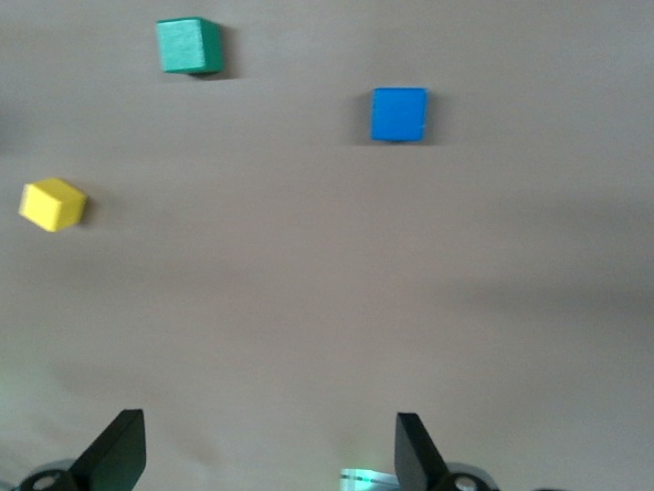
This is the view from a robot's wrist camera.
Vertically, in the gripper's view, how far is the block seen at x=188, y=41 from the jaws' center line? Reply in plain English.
Go 26.0 centimeters up.
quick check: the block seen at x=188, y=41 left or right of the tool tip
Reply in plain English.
Left, no doubt.
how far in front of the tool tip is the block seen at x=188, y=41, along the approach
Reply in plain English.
30.9 centimeters ahead.
